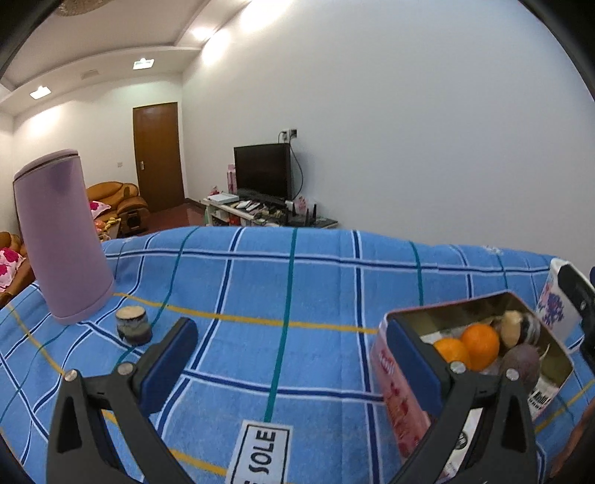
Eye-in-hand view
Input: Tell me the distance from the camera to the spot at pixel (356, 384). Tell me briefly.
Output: The camera is 16.4 cm from the spot at pixel (356, 384).
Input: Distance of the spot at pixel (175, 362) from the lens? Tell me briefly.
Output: It's 8.1 cm away.
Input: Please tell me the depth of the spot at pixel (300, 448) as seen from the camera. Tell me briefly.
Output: 11.4 cm or so.
